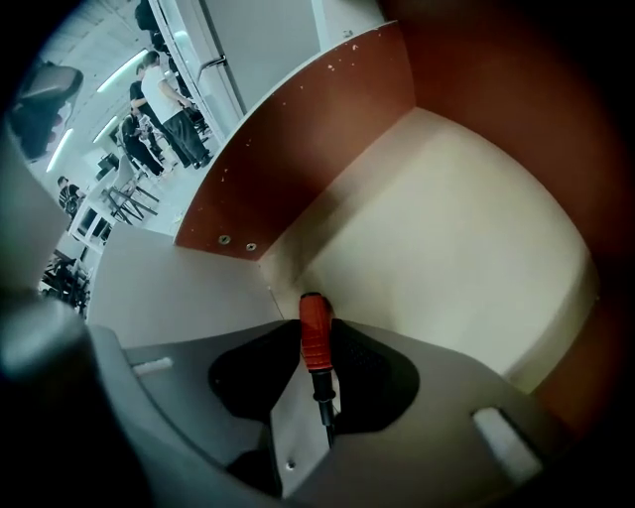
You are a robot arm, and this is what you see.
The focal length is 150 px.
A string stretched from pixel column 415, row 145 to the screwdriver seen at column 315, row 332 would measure 19.0 centimetres.
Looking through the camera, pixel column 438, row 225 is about 10.3 centimetres away.
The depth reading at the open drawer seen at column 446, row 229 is 9.9 centimetres.
